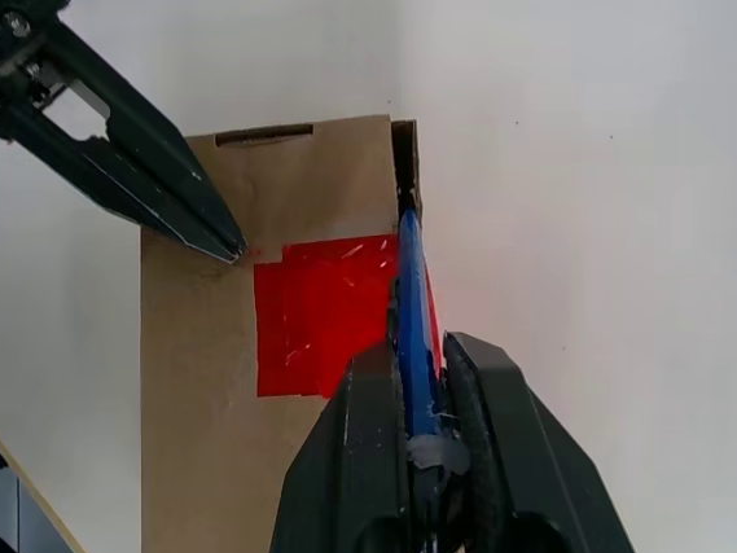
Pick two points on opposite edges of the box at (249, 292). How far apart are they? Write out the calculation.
Actual size ~ 13.8 cm
Edge pixels: (141, 542), (323, 123)
Size in the image = sqrt((323 - 141)**2 + (542 - 123)**2) = 457 px
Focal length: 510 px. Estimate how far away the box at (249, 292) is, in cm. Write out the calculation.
Distance = focal length * actual size / size in the image = 510 * 13.8 / 457 = 15.4 cm
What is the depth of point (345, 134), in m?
0.162
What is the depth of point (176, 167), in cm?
14.5
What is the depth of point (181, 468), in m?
0.148
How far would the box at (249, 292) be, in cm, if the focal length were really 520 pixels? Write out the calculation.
Distance = focal length * actual size / size in the image = 520 * 13.8 / 457 = 15.7 cm
